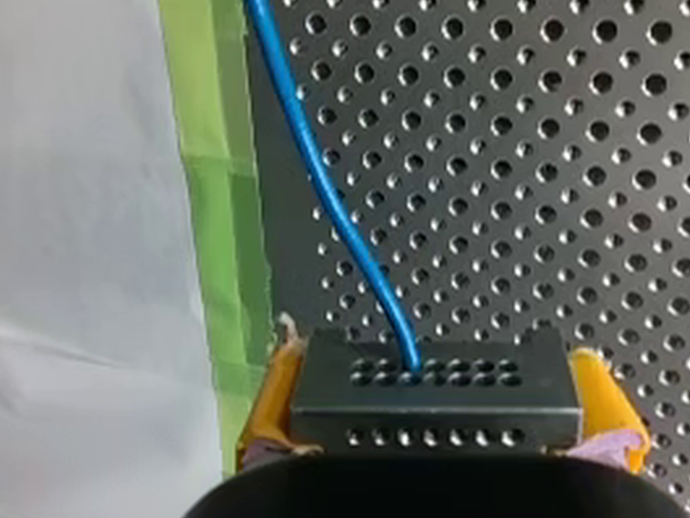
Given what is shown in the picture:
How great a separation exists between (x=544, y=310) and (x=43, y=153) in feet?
0.91

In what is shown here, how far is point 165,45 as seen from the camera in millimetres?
371

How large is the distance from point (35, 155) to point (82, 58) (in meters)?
0.08

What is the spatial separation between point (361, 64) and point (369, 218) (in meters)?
0.07

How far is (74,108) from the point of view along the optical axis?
41.5 centimetres

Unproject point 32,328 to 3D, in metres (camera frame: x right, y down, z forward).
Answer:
(-0.200, 0.045, 0.533)

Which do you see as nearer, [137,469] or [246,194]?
[246,194]

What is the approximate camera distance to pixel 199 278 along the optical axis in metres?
0.44

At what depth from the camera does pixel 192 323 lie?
1.503 feet

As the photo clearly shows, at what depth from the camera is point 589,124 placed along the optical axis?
314 millimetres

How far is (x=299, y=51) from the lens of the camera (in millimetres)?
349

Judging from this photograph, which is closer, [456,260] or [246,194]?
[456,260]

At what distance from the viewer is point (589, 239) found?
0.34m

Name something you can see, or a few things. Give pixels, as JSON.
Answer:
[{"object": "dark grey connector block", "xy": [437, 422]}, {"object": "blue cable", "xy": [312, 150]}]

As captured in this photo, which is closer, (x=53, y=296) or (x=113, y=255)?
(x=113, y=255)

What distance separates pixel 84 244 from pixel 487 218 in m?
0.24

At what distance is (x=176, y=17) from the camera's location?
1.185ft

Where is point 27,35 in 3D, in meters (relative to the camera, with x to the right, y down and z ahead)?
(-0.153, -0.108, 0.402)
